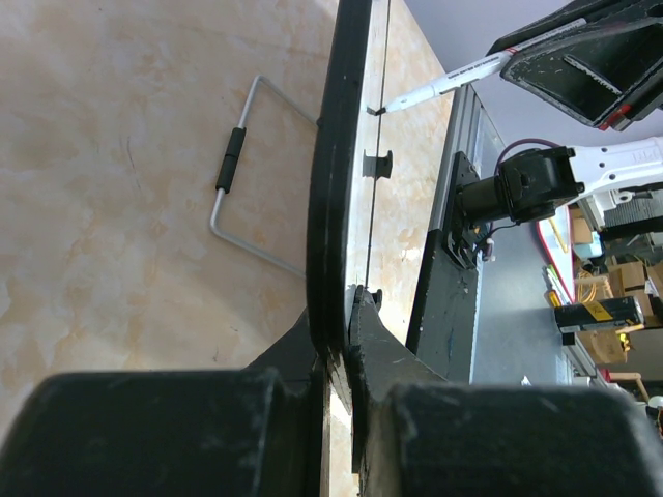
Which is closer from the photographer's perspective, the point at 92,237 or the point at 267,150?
the point at 92,237

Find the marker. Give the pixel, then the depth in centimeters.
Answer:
(440,86), 23.1 centimeters

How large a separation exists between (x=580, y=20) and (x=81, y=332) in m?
0.319

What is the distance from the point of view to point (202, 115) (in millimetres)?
290

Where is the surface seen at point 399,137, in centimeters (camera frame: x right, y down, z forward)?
(7.9, -14.1, 51.0)

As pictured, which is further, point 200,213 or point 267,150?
point 267,150

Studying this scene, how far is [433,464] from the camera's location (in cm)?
2.9

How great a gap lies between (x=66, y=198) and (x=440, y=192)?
0.455 m

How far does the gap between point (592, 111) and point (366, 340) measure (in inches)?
9.65

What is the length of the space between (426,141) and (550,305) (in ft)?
1.634

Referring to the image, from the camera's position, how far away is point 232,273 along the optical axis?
0.282 metres

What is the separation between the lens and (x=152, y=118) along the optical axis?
0.262 m

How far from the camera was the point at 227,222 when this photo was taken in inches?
11.29

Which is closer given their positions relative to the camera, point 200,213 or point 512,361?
point 200,213

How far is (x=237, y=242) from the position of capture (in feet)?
0.950

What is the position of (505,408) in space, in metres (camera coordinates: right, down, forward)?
(0.013, 0.013, 0.032)

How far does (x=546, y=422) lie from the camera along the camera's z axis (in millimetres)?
31

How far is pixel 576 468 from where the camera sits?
0.029 m
